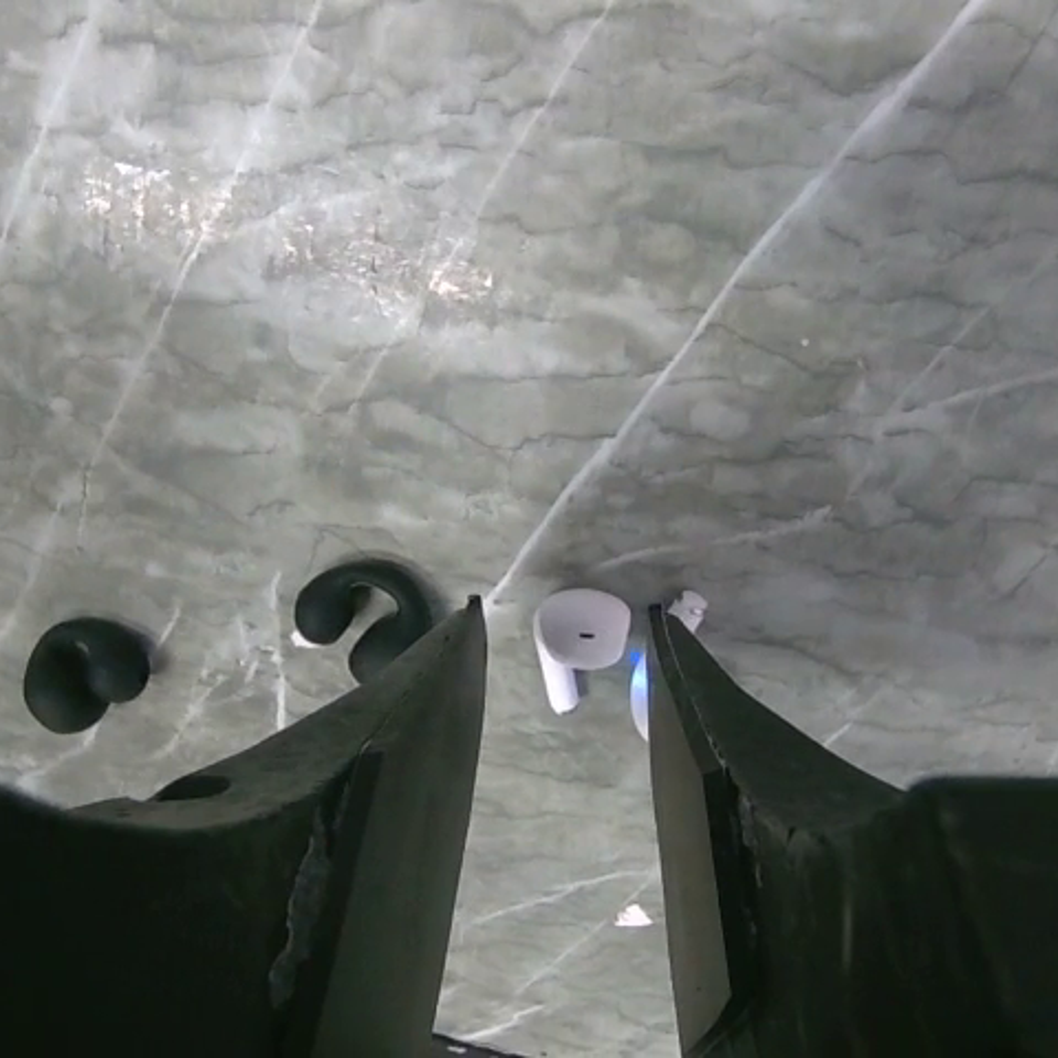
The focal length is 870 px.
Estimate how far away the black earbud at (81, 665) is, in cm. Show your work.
Real size ≈ 2.0 cm
Edge pixels: (57, 627), (108, 706)
Size in the image = sqrt((108 - 57)^2 + (706 - 627)^2) = 94 px
Depth = focal length * real size / size in the image = 870 * 2.0 / 94 = 18.5 cm
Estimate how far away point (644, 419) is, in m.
0.15
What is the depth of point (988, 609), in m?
0.16
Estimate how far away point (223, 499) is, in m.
0.17
